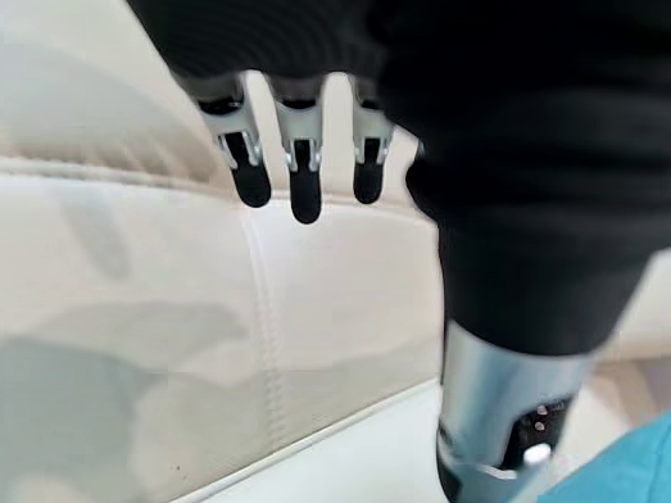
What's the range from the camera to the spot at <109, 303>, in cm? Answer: 17.5 cm
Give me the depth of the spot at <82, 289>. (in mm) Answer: 168 mm
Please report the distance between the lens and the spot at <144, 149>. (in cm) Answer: 20.1 cm
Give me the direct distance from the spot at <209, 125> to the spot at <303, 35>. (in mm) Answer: 89 mm
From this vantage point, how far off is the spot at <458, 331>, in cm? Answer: 6.2 cm
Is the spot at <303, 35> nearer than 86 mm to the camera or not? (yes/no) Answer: yes
